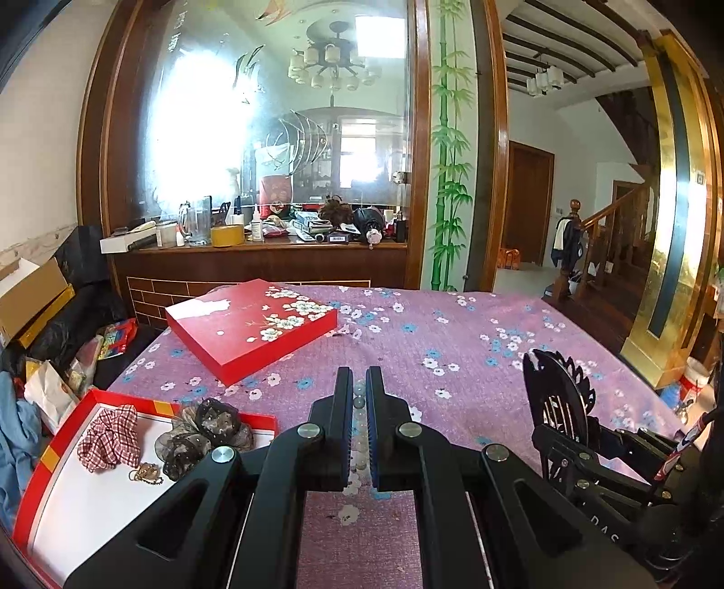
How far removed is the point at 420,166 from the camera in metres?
0.698

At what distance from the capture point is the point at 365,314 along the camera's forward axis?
21.42 inches

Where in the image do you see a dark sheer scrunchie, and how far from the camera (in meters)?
(204, 435), 0.190 meters

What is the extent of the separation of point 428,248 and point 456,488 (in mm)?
928

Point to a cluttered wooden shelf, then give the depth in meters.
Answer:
(272, 245), 0.744 meters

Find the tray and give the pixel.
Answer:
[59,453]

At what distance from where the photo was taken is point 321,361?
0.398 m

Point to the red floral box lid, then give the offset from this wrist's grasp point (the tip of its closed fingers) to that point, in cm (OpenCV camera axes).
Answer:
(254, 322), offset (-16.7, -0.5, 28.7)

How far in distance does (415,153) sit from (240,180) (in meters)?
0.614

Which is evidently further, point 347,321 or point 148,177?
point 148,177

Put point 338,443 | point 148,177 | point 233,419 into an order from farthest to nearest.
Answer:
1. point 148,177
2. point 233,419
3. point 338,443

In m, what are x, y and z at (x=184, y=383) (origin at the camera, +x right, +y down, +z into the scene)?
(-0.241, 0.111, 0.316)

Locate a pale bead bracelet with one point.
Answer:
[359, 403]

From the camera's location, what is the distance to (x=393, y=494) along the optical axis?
0.672ft

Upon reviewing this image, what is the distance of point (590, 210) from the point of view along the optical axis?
139.51 inches

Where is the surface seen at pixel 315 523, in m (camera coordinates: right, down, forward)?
(-0.036, 0.181, 0.173)

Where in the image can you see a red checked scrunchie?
(109, 437)

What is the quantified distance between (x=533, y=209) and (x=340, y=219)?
4428 mm

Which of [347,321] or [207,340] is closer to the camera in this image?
[207,340]

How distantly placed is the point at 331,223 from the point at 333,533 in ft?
2.481

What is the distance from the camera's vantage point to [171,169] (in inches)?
33.59

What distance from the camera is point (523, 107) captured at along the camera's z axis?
10.175 ft

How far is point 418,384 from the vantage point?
35.5 centimetres
